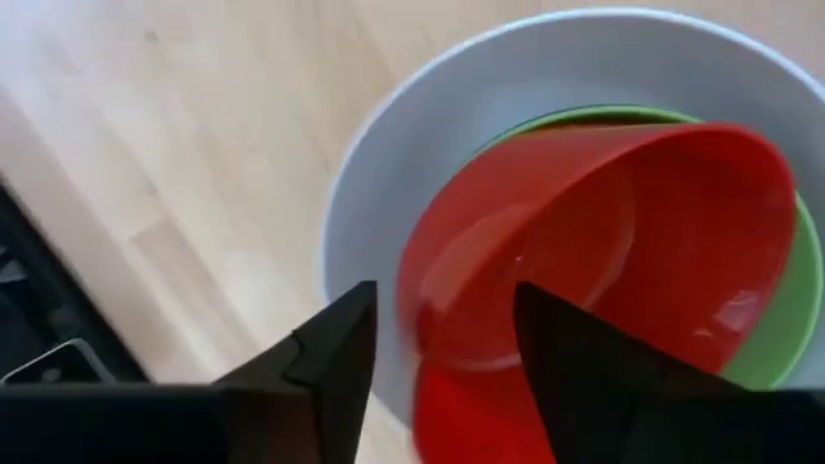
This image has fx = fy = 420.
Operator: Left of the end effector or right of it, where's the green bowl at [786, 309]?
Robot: Going by the photo, right.
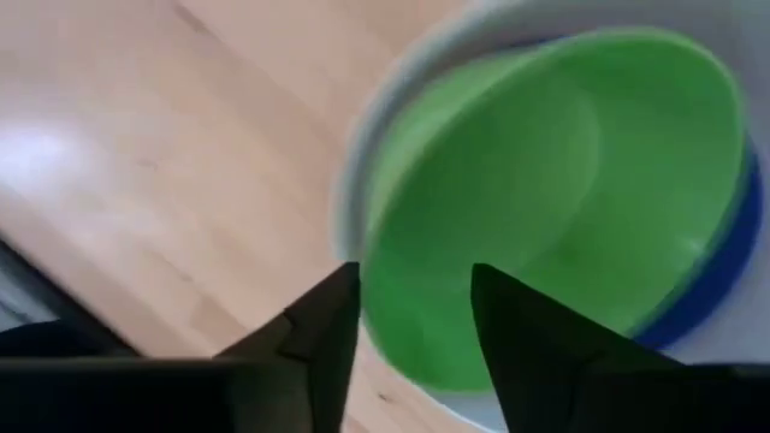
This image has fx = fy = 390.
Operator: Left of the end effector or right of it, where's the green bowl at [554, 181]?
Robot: Going by the photo, right.
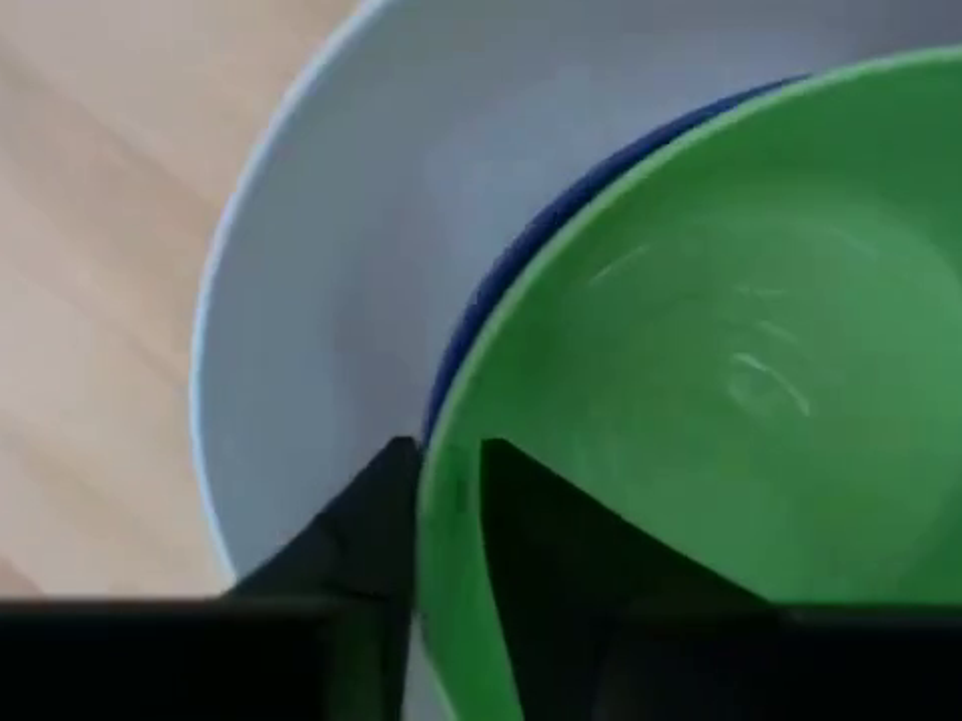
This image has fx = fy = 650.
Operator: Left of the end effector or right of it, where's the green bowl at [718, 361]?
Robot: Going by the photo, right.
